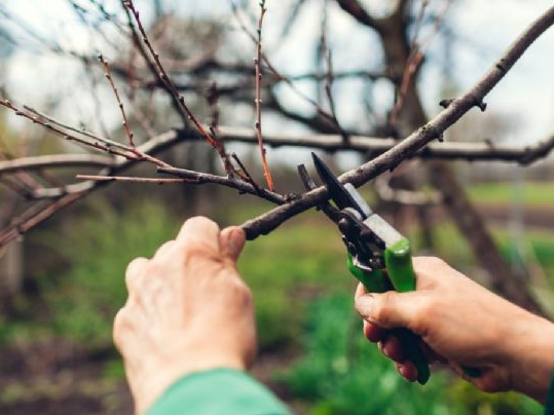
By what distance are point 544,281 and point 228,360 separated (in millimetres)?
9537

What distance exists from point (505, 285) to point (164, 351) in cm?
306

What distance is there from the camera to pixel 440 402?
13.9ft

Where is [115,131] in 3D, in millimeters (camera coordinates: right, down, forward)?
(-2794, -1311, 9794)

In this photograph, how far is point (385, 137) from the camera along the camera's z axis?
7.30 feet

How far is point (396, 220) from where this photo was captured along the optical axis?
536cm

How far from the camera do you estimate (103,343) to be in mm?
6821

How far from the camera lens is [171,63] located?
3027 millimetres

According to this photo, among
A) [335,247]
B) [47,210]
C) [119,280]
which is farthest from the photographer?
[335,247]

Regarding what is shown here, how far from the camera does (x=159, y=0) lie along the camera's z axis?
3462 mm

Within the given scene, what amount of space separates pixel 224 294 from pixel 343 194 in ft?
1.28

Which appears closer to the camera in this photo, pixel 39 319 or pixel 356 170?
pixel 356 170

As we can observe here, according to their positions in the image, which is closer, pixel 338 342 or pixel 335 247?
pixel 338 342

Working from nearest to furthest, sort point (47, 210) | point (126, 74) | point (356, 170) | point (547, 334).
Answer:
point (547, 334), point (356, 170), point (47, 210), point (126, 74)

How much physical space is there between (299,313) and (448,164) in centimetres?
445

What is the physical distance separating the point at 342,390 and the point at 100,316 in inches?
159

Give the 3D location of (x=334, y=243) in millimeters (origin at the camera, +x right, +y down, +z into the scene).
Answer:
(1652, 1045, 15879)

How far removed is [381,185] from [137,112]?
228 cm

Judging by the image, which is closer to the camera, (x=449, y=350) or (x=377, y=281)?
(x=449, y=350)

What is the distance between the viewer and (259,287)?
869 centimetres

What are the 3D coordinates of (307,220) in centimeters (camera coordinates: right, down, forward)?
(117, 49, 2103)

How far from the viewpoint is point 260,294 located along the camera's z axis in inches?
302

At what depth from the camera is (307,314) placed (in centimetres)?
749
